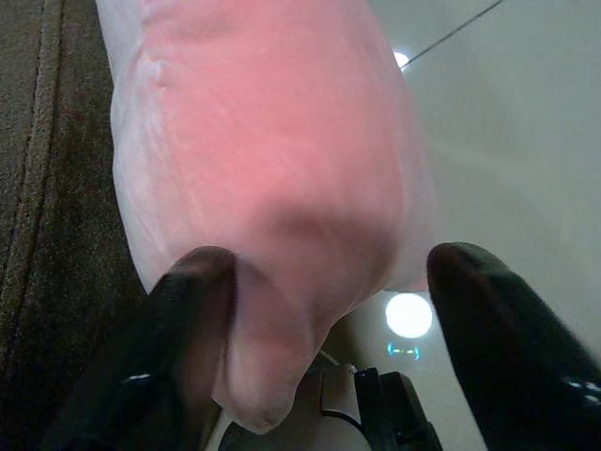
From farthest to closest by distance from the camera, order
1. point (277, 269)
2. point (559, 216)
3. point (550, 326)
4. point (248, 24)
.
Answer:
point (559, 216)
point (248, 24)
point (277, 269)
point (550, 326)

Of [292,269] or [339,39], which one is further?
[339,39]

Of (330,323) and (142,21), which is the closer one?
(330,323)

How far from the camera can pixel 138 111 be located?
0.130 m

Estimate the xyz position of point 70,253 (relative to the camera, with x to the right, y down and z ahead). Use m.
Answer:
(-0.090, 0.011, 0.150)

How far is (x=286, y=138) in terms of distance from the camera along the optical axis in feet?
0.373

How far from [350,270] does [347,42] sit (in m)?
0.081

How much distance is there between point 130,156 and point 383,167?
0.084 metres

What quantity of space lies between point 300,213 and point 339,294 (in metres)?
0.028

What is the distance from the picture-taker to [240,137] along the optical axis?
0.372 ft

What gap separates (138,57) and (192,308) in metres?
0.105

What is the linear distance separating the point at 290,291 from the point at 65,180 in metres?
0.112

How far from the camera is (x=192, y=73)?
12.5 centimetres

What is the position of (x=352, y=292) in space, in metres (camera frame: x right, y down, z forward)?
(0.015, 0.021, 0.118)

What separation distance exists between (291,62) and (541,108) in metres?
0.403

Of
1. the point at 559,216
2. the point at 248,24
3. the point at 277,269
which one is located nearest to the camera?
the point at 277,269

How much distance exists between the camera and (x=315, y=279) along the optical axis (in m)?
0.108

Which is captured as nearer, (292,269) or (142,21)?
(292,269)

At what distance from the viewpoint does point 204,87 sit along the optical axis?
12.2 centimetres

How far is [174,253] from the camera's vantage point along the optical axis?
0.367 feet

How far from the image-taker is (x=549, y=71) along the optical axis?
424 millimetres

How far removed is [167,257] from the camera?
114 millimetres

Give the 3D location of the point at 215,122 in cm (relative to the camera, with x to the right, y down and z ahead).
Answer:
(-2.6, -3.1, 11.7)
